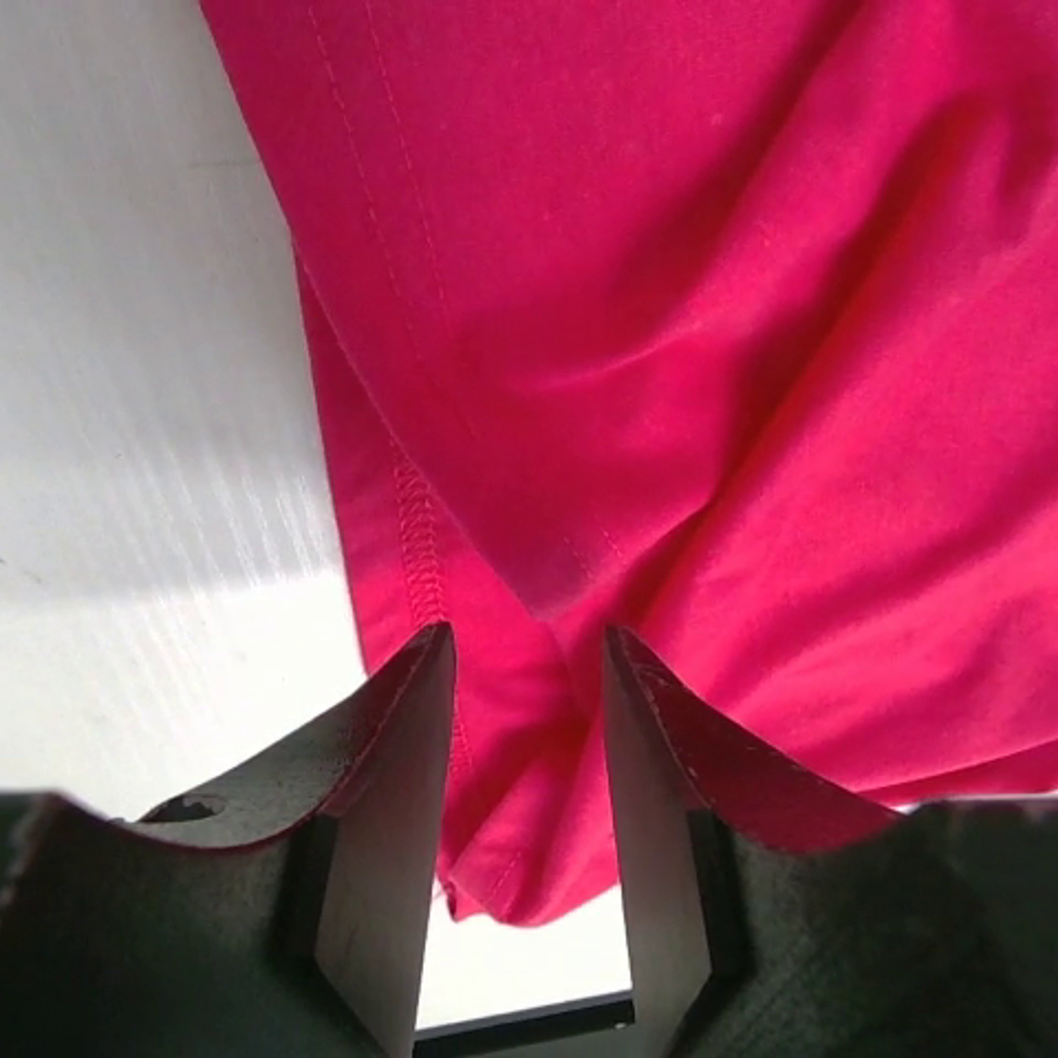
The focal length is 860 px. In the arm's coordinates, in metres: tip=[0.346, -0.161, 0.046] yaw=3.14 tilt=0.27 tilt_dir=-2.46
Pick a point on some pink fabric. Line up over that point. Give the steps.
Pink fabric: at (785, 340)
Where the gripper would land: (503, 610)
Gap right in the picture ≈ 0.052 m
Gap up in the picture ≈ 0.043 m
Picture right, in the arm's axes = (cos(yaw), sin(yaw)) = (cos(3.14), sin(3.14)) = (-1.000, 0.002)
Picture up, in the arm's axes = (-sin(yaw), cos(yaw)) = (-0.002, -1.000)
Move = gap right * picture right + gap up * picture up = 0.052 * (-1.000, 0.002) + 0.043 * (-0.002, -1.000) = (-0.052, -0.043) m
Goal = tip + move = (0.346, -0.161) + (-0.052, -0.043) = (0.294, -0.204) m
Length of the move = sqrt((-0.052)^2 + (-0.043)^2) = 0.067 m
Lined up to begin with (within 0.02 m)? 0.067 >= 0.02, so no
